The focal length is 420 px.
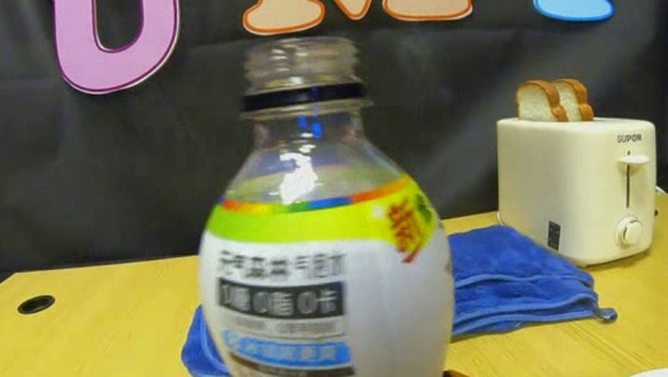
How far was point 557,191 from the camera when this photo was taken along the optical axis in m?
0.353

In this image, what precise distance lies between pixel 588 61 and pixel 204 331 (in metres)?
0.750

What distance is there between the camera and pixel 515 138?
16.85 inches

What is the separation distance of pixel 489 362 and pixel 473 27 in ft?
1.891

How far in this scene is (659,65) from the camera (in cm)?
60.3

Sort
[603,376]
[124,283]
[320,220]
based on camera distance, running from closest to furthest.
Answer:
[320,220], [603,376], [124,283]

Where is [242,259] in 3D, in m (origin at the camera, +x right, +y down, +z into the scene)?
(-0.018, 0.015, 0.077)

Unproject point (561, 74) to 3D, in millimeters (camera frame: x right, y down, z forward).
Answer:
(401, -237, 617)

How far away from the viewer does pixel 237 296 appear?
77 millimetres

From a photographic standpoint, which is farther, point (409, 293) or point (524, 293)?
point (524, 293)

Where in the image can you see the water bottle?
(327,299)

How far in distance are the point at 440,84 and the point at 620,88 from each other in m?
0.361

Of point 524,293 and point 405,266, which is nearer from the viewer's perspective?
point 405,266

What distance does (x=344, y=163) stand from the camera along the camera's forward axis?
0.085 metres

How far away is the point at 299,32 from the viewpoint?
0.558 metres

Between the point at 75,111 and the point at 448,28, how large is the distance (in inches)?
23.86

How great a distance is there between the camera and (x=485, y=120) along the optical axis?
611mm

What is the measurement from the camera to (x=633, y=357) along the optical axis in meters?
0.198
